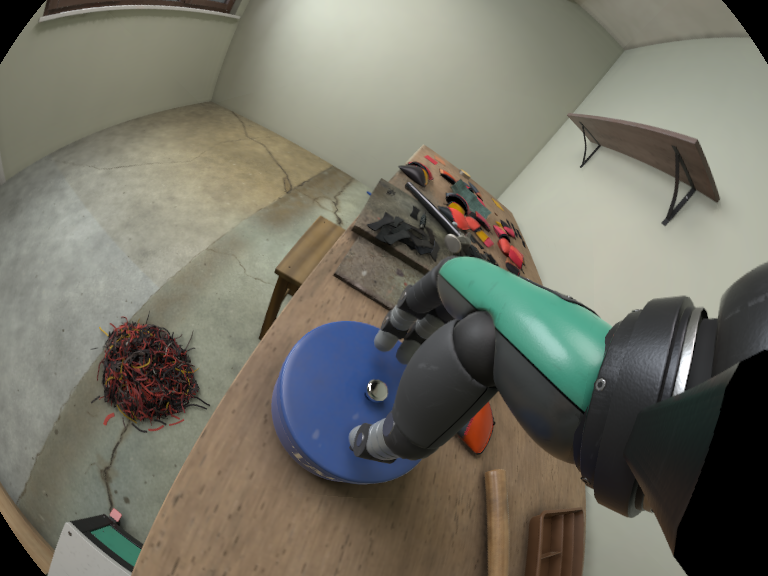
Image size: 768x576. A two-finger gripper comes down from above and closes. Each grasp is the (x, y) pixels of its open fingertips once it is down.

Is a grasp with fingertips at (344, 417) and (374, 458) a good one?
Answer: No

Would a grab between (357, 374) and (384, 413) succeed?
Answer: Yes

